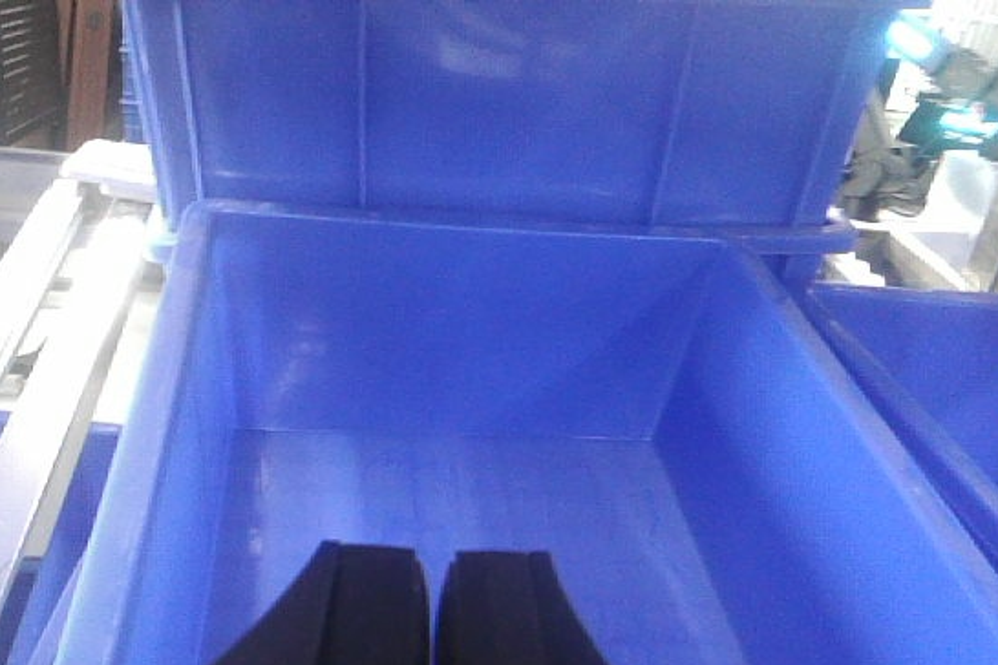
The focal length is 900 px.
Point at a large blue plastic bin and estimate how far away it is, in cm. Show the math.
Location: (704, 114)
Edges: (143, 114), (858, 114)
Size in the image = 858 - 143 = 715 px
Physical size: about 43.1 cm
Distance from the camera = focal length * physical size / size in the image = 900 * 43.1 / 715 = 54.3 cm
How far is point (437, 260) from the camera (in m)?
0.564
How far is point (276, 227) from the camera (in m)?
0.544
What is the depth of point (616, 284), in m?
0.582
